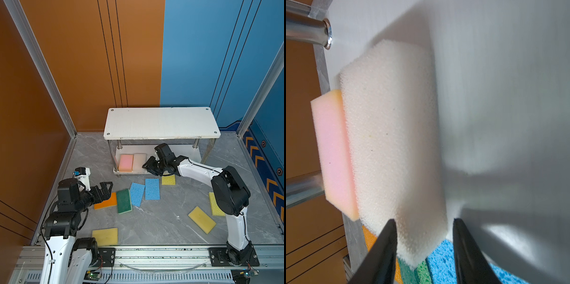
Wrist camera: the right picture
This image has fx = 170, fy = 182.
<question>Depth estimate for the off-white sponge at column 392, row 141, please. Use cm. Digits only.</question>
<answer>8.9</answer>
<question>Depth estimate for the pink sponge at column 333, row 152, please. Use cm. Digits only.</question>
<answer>15.0</answer>
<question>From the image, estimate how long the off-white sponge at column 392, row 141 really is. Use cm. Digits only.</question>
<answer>11.2</answer>
